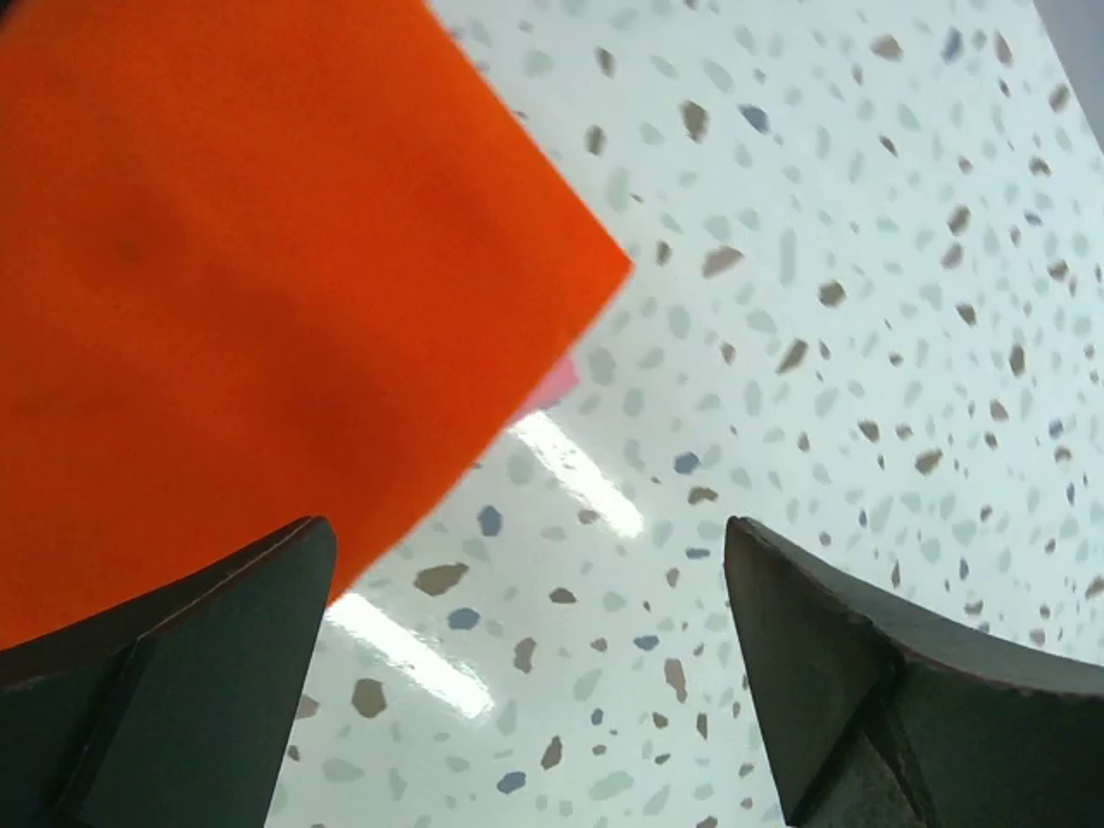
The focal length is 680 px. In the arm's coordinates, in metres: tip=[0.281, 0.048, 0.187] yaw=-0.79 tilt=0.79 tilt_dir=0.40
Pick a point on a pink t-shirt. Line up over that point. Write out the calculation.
Pink t-shirt: pixel (556, 385)
Where the gripper would land: (438, 455)
Error right in the picture ≈ 0.053 m
Error up in the picture ≈ 0.022 m
Picture right, in the arm's axes = (cos(yaw), sin(yaw)) = (cos(-0.79), sin(-0.79)) = (0.704, -0.710)
Picture up, in the arm's axes = (-sin(yaw), cos(yaw)) = (0.710, 0.704)
Move = error right · picture right + error up · picture up = 0.053 · (0.704, -0.710) + 0.022 · (0.710, 0.704) = (0.053, -0.022) m
Target = tip + move = (0.281, 0.048) + (0.053, -0.022) = (0.334, 0.026) m
Length of the move = √(0.053² + (-0.022)²) = 0.057 m
Lined up before the move (within 0.02 m)? 0.057 ≥ 0.02, so no
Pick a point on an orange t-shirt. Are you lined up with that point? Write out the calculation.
Orange t-shirt: pixel (244, 259)
Where the gripper would land: (438, 455)
Error right in the picture ≈ -0.060 m
Error up in the picture ≈ 0.065 m
Picture right, in the arm's axes = (cos(yaw), sin(yaw)) = (cos(-0.79), sin(-0.79)) = (0.704, -0.710)
Picture up, in the arm's axes = (-sin(yaw), cos(yaw)) = (0.710, 0.704)
Move = error right · picture right + error up · picture up = -0.060 · (0.704, -0.710) + 0.065 · (0.710, 0.704) = (0.004, 0.088) m
Target = tip + move = (0.281, 0.048) + (0.004, 0.088) = (0.285, 0.136) m
Length of the move = √(0.004² + 0.088²) = 0.088 m
Lined up (within 0.02 m)? 0.088 ≥ 0.02, so no
